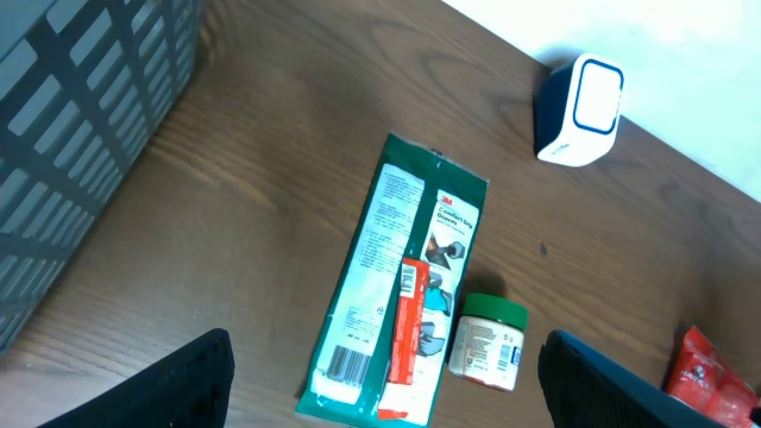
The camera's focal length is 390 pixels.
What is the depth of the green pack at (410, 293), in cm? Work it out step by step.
Physical size ≈ 12.8 cm
Edges: (342, 272), (453, 306)
Apparent size = √((453 − 342)² + (306 − 272)²) = 116 px
Distance = focal length × physical size / apparent size = 390 × 12.8 / 116 = 43.0 cm
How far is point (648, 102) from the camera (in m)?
0.571
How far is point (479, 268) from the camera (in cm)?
45.6
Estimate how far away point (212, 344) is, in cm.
8.7
